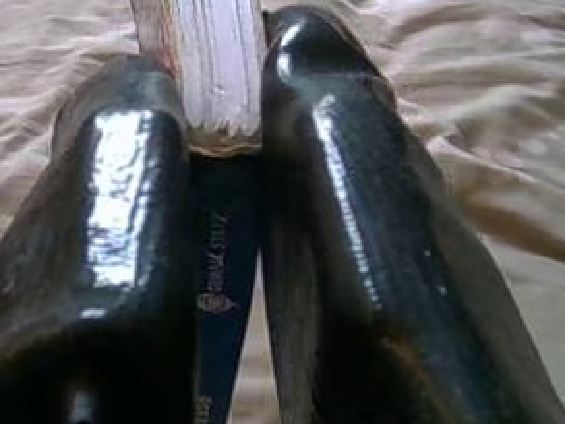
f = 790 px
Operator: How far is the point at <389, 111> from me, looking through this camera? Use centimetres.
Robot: 7.5 centimetres.
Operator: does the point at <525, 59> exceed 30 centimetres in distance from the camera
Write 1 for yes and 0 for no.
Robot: 1
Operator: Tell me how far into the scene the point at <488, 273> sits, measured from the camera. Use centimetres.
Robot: 7.7 centimetres.
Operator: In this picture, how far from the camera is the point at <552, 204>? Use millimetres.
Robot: 391 millimetres.
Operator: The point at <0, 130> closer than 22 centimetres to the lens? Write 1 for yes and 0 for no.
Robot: 0
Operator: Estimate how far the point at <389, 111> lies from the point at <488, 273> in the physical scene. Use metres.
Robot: 0.018 metres.
